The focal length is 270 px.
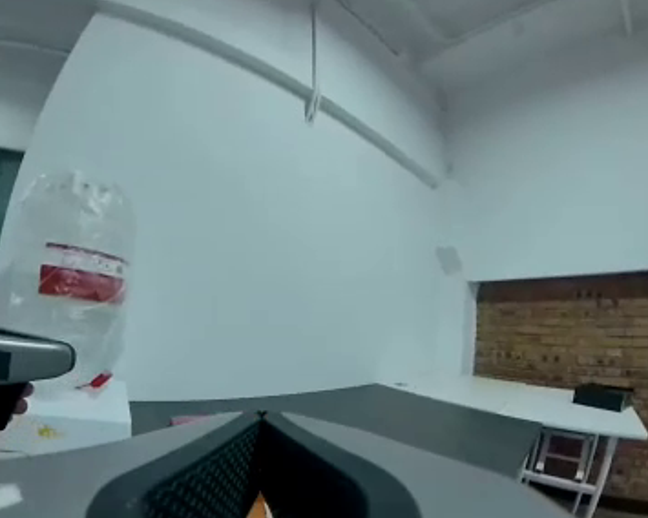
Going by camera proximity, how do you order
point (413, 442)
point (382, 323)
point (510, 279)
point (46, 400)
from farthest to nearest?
point (510, 279), point (382, 323), point (413, 442), point (46, 400)

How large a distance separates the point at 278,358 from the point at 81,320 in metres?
0.703

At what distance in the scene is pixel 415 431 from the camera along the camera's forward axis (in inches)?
27.92

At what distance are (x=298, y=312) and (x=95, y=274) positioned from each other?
73.9 cm

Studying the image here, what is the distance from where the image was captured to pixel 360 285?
1.288 m

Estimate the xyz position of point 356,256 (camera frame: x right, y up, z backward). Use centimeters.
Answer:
(15.2, 1.4, -129.3)

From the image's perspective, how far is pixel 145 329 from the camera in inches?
26.80

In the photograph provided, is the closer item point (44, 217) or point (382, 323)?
point (44, 217)

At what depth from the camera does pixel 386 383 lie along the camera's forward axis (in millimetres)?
1288

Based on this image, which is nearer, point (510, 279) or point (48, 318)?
point (48, 318)

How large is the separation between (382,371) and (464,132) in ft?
5.891

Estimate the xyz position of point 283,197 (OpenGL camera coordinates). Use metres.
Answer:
(-0.151, 0.239, -1.057)

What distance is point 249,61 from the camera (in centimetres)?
99.4

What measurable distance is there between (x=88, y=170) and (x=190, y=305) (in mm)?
516

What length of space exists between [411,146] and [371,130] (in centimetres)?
38.4

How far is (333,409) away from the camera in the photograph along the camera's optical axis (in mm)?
853

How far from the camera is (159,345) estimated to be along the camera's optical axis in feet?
2.302

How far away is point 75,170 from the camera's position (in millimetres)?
580

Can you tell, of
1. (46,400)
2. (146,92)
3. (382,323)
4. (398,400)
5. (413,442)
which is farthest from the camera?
(382,323)

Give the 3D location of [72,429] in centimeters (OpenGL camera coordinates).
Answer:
(-42.0, -29.1, -29.8)

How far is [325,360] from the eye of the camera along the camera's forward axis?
1112 mm

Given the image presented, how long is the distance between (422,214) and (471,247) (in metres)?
0.415

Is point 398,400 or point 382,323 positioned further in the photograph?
point 382,323
